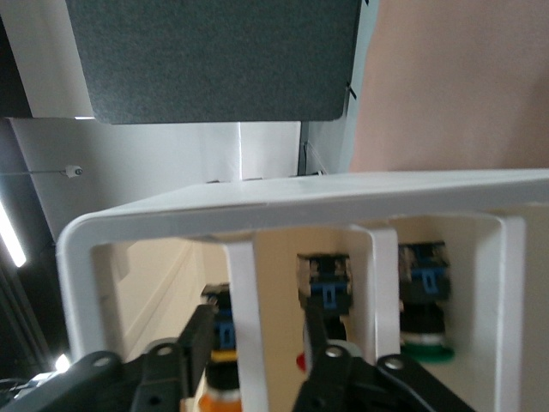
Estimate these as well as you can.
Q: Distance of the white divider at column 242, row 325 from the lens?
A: 148 mm.
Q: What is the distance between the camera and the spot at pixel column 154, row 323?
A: 202 mm.
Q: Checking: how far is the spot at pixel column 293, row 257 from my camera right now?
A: 238 mm.
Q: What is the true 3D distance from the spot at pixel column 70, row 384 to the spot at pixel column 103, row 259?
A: 54 mm.
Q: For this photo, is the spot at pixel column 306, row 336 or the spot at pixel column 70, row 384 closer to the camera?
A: The spot at pixel column 70, row 384.
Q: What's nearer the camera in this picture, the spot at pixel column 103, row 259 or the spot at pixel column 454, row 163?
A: The spot at pixel column 103, row 259.
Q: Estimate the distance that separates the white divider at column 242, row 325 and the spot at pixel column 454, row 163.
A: 297 mm.
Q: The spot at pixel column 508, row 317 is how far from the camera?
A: 176 mm.
